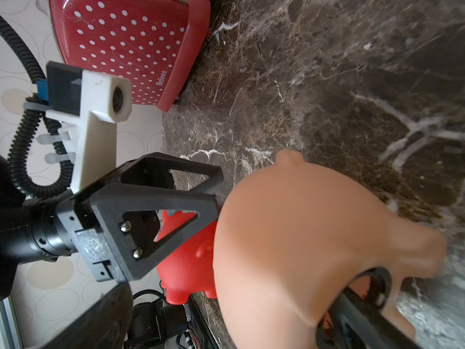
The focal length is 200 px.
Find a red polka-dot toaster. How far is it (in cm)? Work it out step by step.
Location: (138, 40)
Endpoints: (62, 55), (197, 55)
Apparent size = 197 - 62 = 135 px
Real size: about 19.8 cm
Distance from the camera = focal length * real size / apparent size = 200 * 19.8 / 135 = 29.3 cm
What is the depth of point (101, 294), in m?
0.684
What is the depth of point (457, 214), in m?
0.102
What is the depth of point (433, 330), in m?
0.113
